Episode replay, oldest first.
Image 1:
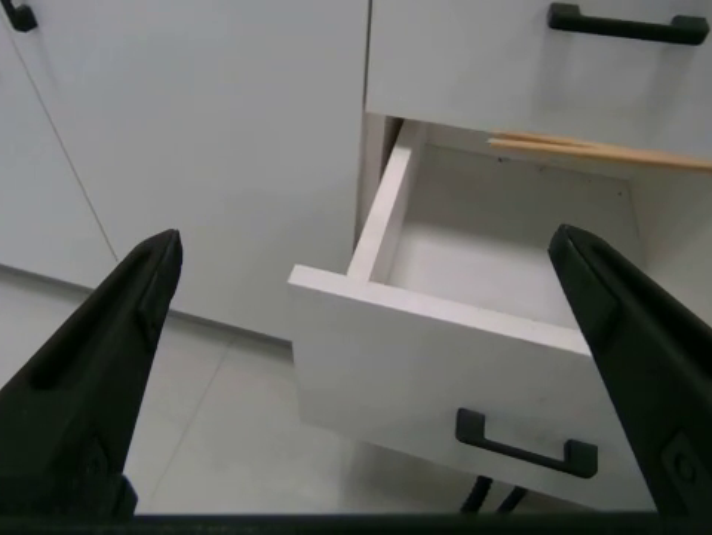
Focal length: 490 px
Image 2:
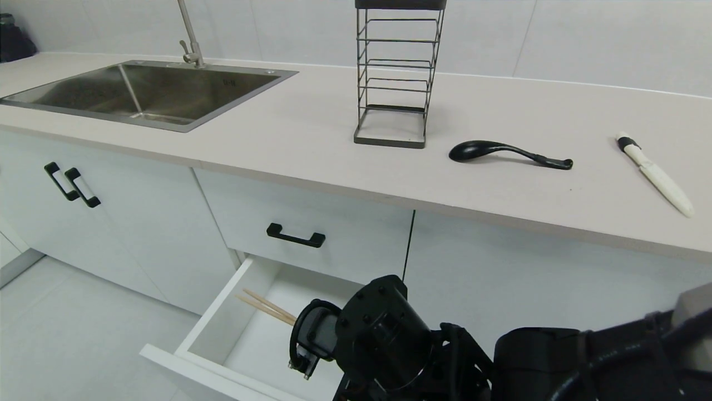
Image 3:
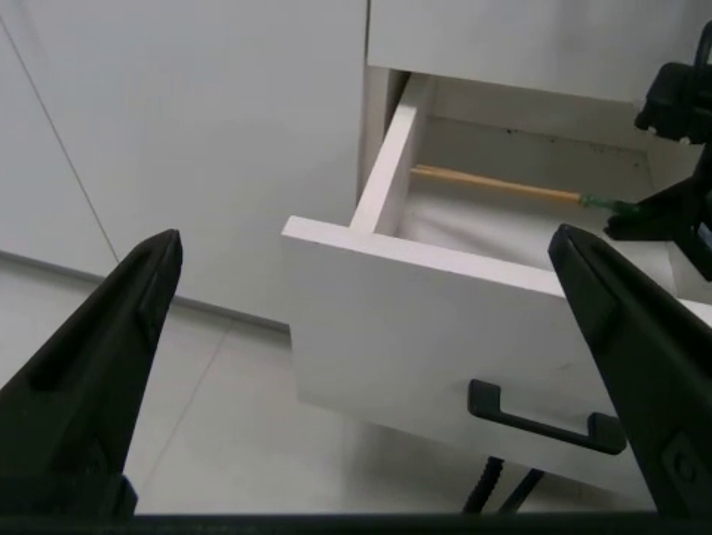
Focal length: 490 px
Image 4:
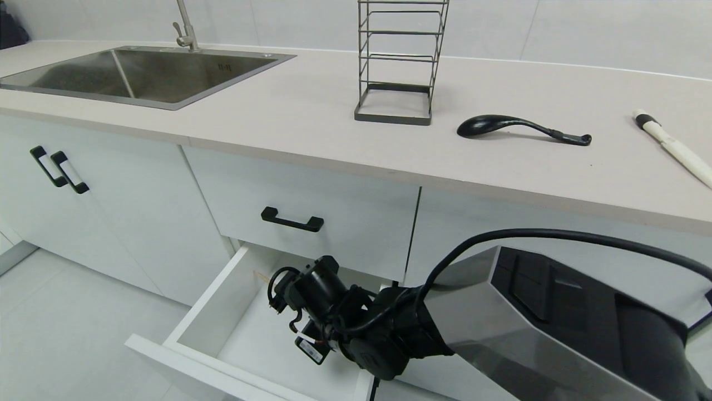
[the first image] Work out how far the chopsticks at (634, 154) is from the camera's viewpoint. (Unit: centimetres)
42.7
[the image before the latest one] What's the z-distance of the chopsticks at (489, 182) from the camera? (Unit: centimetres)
57.3
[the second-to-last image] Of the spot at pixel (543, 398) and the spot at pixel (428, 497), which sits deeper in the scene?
spot at pixel (428, 497)
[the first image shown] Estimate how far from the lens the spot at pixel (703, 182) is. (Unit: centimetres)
49.3
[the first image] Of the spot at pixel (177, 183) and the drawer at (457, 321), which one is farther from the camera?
spot at pixel (177, 183)
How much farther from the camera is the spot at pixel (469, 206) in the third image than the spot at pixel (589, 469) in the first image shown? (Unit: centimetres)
20.6
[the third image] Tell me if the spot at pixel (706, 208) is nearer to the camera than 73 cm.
yes
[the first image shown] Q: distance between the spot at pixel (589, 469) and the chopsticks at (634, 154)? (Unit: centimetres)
26.3
